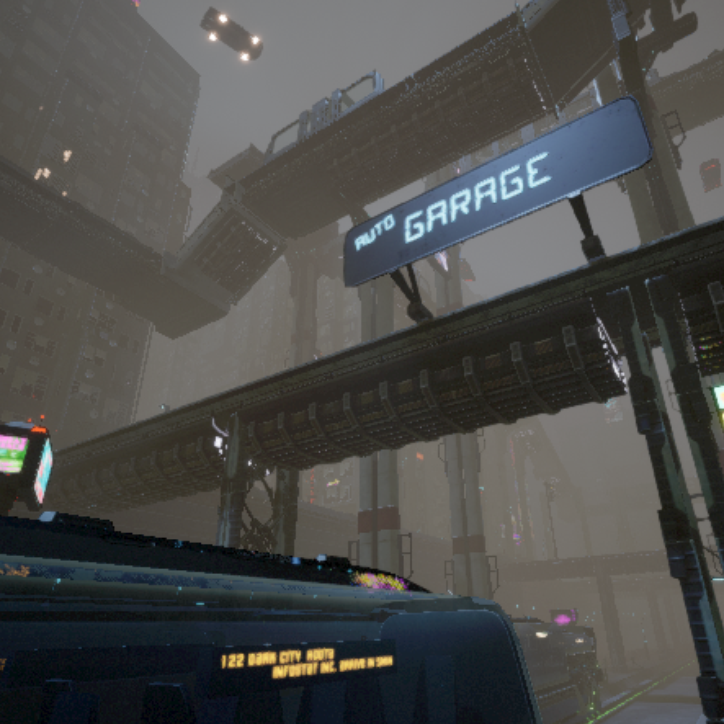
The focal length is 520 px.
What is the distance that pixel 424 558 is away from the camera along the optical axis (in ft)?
168

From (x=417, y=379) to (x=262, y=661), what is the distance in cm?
1177

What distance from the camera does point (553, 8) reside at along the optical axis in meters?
24.2

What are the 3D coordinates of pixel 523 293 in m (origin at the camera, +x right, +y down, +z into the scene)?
(4.05, -1.67, 12.79)

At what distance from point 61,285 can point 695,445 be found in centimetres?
4353

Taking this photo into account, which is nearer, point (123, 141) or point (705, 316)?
point (705, 316)

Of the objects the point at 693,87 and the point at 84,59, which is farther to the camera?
the point at 84,59

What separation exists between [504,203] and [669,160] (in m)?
16.6

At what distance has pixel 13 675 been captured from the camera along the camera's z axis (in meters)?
4.00

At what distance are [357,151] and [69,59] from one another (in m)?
34.0

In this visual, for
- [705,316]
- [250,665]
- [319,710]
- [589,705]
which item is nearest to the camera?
[250,665]

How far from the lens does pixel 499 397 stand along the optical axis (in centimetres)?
1368

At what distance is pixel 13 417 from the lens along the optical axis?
36.2m

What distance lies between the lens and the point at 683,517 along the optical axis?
9789mm

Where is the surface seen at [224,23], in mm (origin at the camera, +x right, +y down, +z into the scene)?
(-9846, -24715, 40750)

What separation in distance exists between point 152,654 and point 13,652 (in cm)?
118

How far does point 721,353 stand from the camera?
37.2 ft

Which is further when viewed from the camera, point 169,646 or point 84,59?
point 84,59

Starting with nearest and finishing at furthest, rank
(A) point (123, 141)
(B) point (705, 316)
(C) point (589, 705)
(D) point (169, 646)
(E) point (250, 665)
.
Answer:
(E) point (250, 665), (D) point (169, 646), (B) point (705, 316), (C) point (589, 705), (A) point (123, 141)

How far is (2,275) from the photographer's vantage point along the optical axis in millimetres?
36955

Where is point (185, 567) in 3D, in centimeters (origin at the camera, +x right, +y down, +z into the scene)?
(-128, 153, 388)

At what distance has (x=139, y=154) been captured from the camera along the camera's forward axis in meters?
49.6

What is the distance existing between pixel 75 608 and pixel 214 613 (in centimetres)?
758
